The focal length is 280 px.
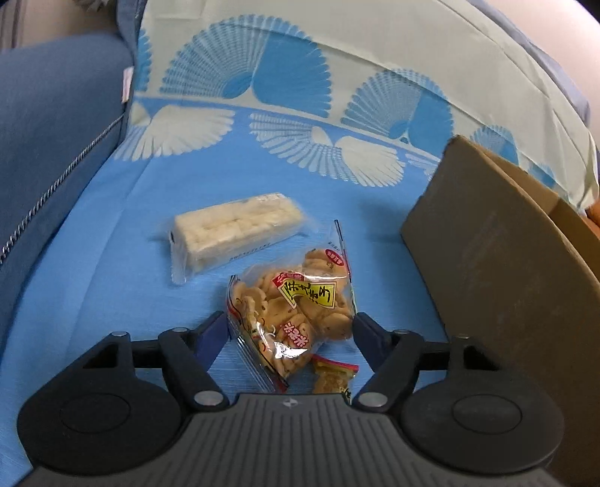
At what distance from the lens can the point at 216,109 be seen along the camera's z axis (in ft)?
1.28

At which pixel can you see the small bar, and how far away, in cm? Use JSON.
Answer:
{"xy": [331, 375], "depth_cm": 14.7}

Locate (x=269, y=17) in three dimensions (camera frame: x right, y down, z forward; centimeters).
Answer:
(-4.0, -36.5, 32.2)

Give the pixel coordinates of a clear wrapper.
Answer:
(235, 233)

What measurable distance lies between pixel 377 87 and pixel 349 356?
45.2 centimetres

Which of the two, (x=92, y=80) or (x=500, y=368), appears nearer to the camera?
(x=500, y=368)

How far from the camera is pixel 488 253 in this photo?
0.578 feet

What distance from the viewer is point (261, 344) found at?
128 mm

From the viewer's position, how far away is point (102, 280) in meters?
0.16

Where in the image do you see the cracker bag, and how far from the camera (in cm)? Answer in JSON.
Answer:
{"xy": [297, 311], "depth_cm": 14.0}

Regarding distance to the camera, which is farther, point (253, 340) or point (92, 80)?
point (92, 80)

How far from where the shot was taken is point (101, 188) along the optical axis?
239mm

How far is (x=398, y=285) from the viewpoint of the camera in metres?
0.24

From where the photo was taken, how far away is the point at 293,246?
243 mm

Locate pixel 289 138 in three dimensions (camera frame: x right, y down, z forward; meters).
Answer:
(-0.008, -0.172, 0.407)

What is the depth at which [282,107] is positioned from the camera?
1.351 ft

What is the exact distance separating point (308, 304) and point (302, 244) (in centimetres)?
11.4

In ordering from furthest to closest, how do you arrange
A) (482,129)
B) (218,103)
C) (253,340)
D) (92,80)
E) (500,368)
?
(482,129)
(218,103)
(92,80)
(253,340)
(500,368)

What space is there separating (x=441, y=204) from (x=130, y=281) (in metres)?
0.27

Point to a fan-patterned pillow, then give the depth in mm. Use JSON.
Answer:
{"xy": [336, 75], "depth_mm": 397}

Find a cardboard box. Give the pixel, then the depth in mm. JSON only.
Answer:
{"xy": [499, 277], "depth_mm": 163}

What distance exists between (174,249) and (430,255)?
22.6 cm
